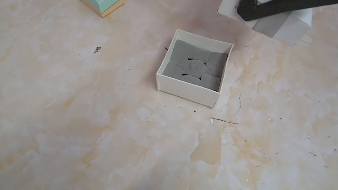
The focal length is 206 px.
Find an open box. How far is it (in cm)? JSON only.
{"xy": [189, 92], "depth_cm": 23.9}
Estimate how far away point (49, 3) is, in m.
0.350
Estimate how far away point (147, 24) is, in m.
0.316
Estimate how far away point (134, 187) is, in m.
0.200
